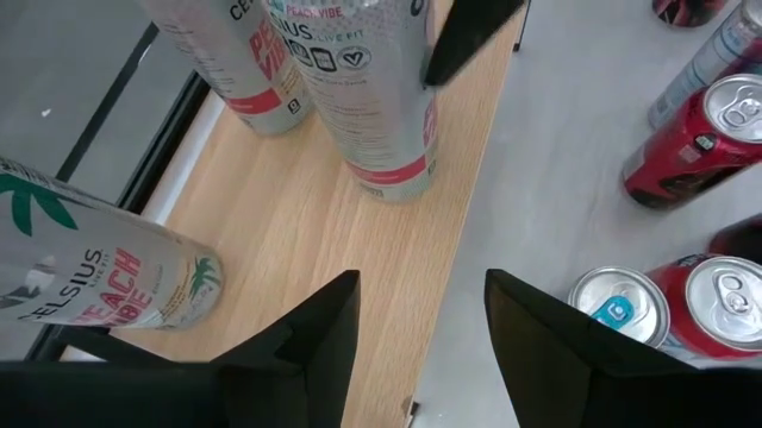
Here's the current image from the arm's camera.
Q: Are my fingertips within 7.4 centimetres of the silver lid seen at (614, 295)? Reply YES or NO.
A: NO.
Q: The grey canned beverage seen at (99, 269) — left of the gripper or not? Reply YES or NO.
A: YES.
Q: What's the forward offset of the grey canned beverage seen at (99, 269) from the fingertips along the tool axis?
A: Still 3.2 centimetres.
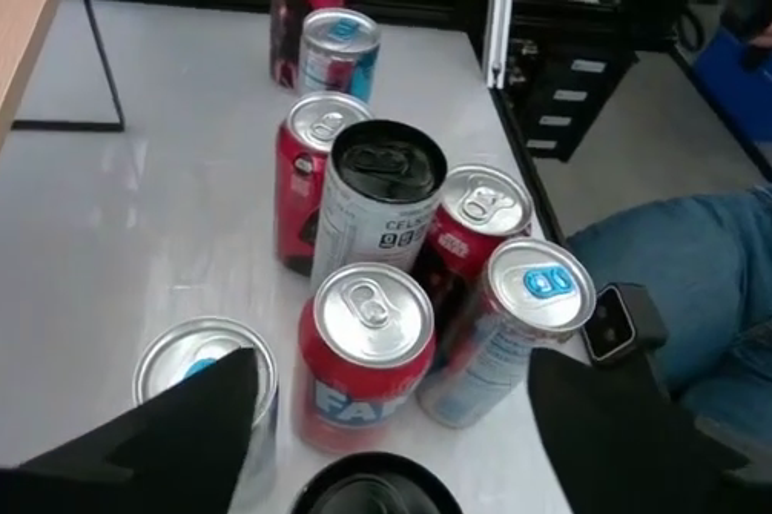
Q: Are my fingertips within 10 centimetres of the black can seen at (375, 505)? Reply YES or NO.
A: YES.
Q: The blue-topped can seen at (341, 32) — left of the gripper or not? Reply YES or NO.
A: YES.
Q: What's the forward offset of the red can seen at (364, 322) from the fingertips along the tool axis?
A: Still 10.2 centimetres.
